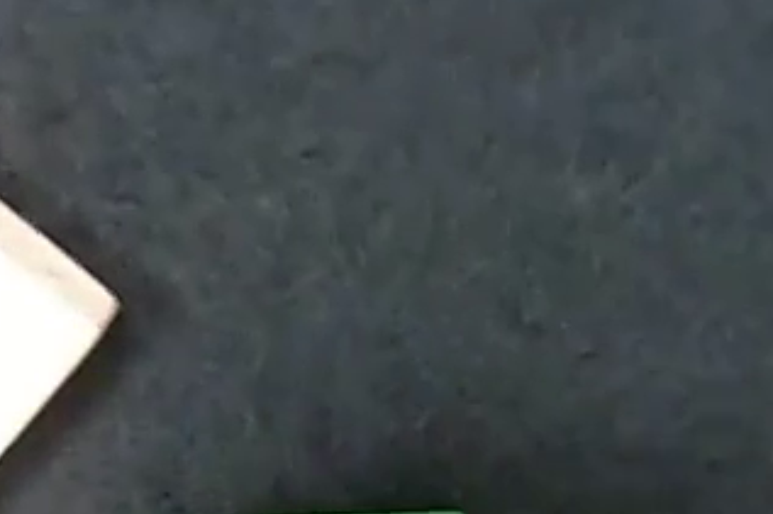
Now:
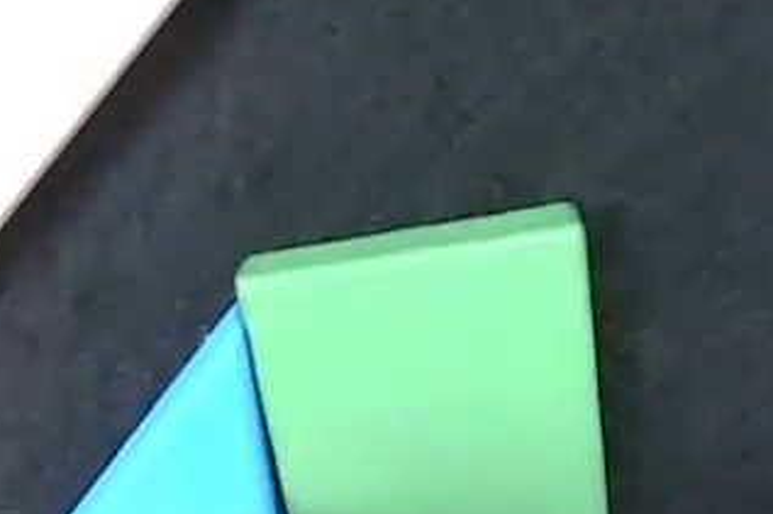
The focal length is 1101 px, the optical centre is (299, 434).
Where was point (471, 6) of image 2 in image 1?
[342, 359]
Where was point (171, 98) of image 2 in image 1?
[73, 433]
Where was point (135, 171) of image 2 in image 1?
[44, 491]
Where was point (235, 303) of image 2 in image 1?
out of view
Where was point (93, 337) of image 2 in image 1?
out of view
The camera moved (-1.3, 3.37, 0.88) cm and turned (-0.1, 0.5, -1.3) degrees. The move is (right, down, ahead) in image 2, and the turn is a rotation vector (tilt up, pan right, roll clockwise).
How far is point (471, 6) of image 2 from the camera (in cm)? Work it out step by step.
Match in image 1: (342, 359)
Lens distortion: small
Corrected for the turn = (342, 359) rotated by (0.1, -0.5, 1.3) degrees = (334, 358)
Shift in y = 358 - 6 = 352 px
Pixels from centre = 358 - 434 = -76 px
Depth = (focal length * move down - pixels from centre * move ahead) / shift = (1101 * 3.37 - (-76) * 0.88) / 352 = (3710.37 - (-66.88)) / 352 = 3777.25 / 352 = 10.7 cm
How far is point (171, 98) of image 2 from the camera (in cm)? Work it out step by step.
Match in image 1: (73, 433)
Lens distortion: small
Corrected for the turn = (73, 433) rotated by (0.1, -0.5, 1.3) degrees = (63, 426)
Shift in y = 426 - 98 = 328 px
Pixels from centre = 426 - 434 = -8 px
Depth = (focal length * move down - pixels from centre * move ahead) / shift = (1101 * 3.37 - (-8) * 0.88) / 328 = (3710.37 - (-7.04)) / 328 = 3717.41 / 328 = 11.3 cm
